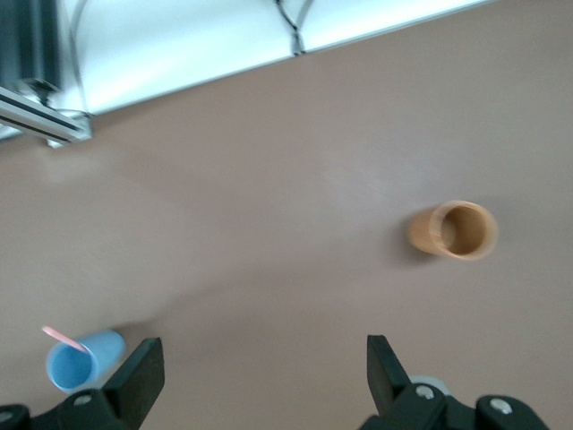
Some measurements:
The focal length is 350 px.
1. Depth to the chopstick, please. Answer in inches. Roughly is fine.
21 in.
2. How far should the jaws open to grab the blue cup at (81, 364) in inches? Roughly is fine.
3 in.
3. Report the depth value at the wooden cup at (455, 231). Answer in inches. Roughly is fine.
22 in.
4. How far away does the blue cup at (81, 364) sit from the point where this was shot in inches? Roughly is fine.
23 in.
